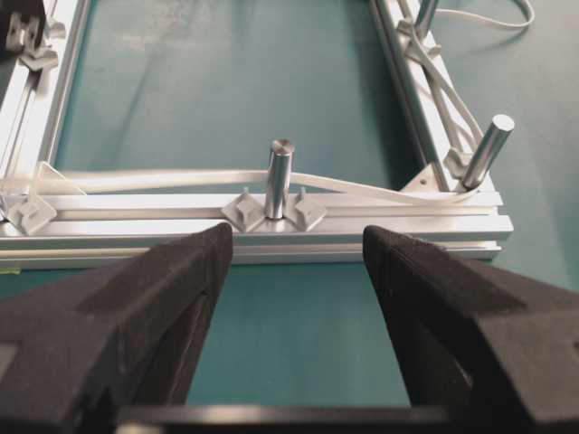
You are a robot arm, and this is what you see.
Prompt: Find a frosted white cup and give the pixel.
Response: Frosted white cup not found

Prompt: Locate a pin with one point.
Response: [281, 179]

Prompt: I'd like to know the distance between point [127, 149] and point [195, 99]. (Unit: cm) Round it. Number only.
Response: 7

